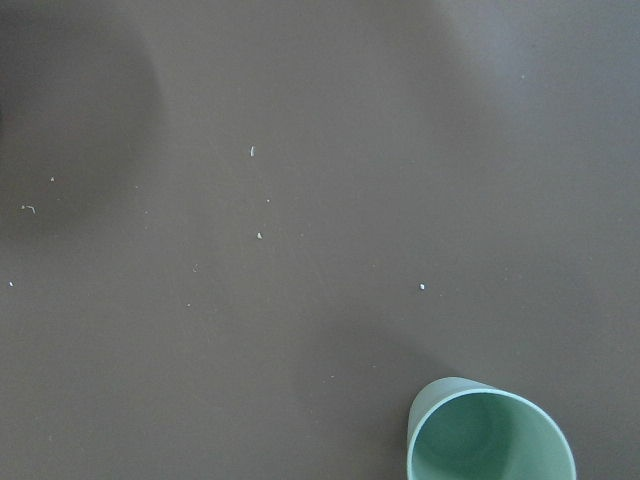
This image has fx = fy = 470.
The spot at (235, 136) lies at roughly thirty-two centimetres from the camera.
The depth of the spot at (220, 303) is thirty-one centimetres.
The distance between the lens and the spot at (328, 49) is thirty-three centimetres.
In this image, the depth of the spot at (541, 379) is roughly twenty-nine centimetres.
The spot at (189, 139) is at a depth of thirty-three centimetres.
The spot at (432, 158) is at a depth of thirty-one centimetres.
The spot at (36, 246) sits thirty-three centimetres from the camera.
